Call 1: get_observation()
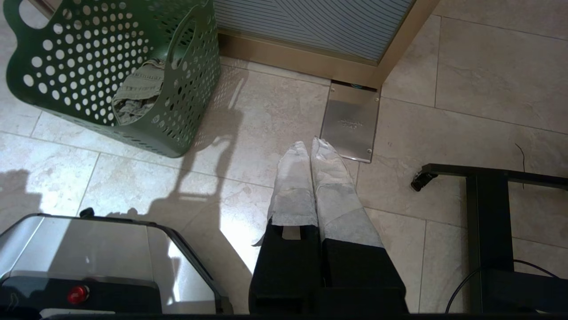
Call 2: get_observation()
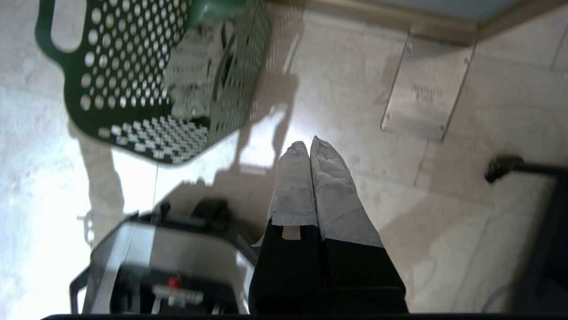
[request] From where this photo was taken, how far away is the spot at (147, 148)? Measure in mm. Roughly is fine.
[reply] 546
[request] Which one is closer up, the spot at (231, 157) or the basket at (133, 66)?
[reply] basket at (133, 66)
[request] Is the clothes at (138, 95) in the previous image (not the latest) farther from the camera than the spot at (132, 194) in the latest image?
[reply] no
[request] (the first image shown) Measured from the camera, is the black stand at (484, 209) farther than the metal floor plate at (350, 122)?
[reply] no
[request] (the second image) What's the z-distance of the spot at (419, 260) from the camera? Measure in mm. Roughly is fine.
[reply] 766
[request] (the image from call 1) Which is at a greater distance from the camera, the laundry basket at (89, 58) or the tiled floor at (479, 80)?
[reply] tiled floor
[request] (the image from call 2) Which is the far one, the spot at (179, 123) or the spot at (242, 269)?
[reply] spot at (179, 123)
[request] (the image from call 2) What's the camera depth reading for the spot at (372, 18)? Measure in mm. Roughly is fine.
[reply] 649
